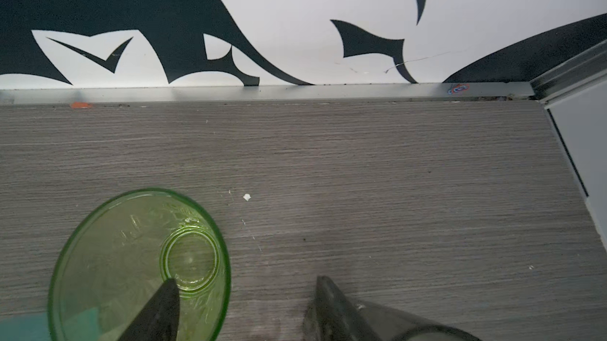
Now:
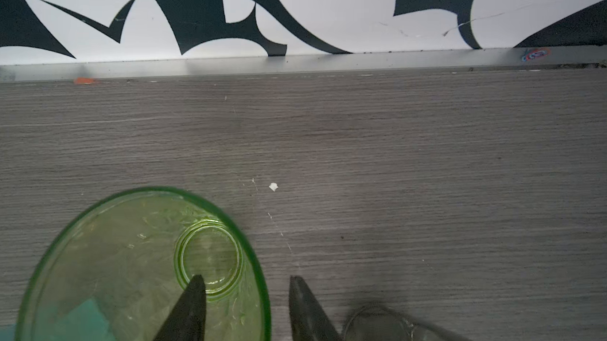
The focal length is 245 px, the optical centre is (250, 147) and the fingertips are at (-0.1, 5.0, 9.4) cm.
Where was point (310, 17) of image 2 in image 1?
[277, 56]
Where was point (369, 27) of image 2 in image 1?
[325, 65]
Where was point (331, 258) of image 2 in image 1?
[295, 257]
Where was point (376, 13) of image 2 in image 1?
[329, 55]
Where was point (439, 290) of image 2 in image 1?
[383, 281]
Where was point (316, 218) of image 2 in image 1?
[283, 223]
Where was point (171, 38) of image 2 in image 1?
[160, 70]
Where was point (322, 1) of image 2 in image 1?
[286, 45]
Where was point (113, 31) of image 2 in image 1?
[109, 63]
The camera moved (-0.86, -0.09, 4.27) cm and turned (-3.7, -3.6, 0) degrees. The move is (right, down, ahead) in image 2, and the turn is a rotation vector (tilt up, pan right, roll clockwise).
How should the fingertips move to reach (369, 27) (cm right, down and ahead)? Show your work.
Same point in image 1: (325, 65)
Lens distortion: small
Without the rotation = (325, 65) rotated by (3.7, 3.6, 0) degrees = (344, 45)
Parallax in x = 344 − 369 = -25 px
Pixels from centre = 344 − 250 = 94 px
Depth = (focal length × move right − pixels from centre × move ahead) ÷ parallax = (245 × (-0.86) − 94 × 4.27) ÷ (-25) = (-210.7 − 401.38) ÷ (-25) = -612.08 ÷ (-25) = 24.5 cm
Right of the camera ≈ 11.9 cm
Down from the camera ≈ -11.3 cm
Offset = (right, down, depth) − fingertips = (11.9, -11.3, 24.5) − (-0.1, 5.0, 9.4) = (12.0, -16.3, 15.1) cm
Between the fingers? no
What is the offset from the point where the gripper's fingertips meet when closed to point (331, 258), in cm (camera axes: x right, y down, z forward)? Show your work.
Same point in image 1: (295, 257)
Lens distortion: small
Without the rotation = (295, 257) rotated by (3.7, 3.6, 0) degrees = (310, 240)
Parallax in x = 310 − 331 = -21 px
Pixels from centre = 310 − 250 = 60 px
Depth = (focal length × move right − pixels from centre × move ahead) ÷ parallax = (245 × (-0.86) − 60 × 4.27) ÷ (-21) = (-210.7 − 256.2) ÷ (-21) = -466.9 ÷ (-21) = 22.2 cm
Right of the camera ≈ 7.4 cm
Down from the camera ≈ 9.4 cm
Offset = (right, down, depth) − fingertips = (7.4, 9.4, 22.2) − (-0.1, 5.0, 9.4) = (7.5, 4.4, 12.8) cm
Between the fingers? no
